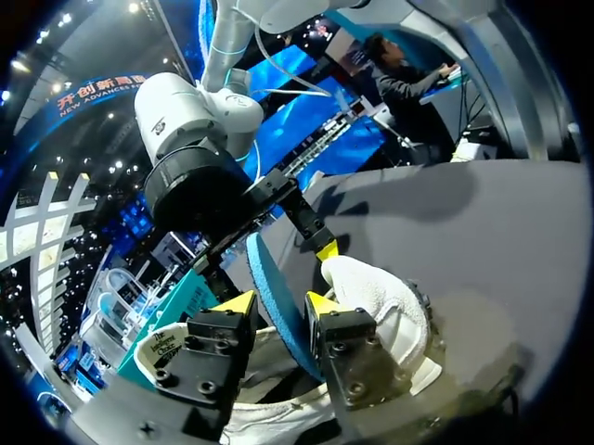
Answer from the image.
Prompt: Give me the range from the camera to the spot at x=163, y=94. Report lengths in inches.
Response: The depth is 6.4 inches.

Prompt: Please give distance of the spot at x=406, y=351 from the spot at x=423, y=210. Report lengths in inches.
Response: roughly 8.6 inches

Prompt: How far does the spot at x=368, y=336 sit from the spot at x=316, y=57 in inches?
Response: About 218.6 inches.

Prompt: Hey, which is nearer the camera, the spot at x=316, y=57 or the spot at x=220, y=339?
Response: The spot at x=220, y=339 is closer to the camera.

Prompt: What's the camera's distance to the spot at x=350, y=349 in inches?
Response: That's 2.5 inches.

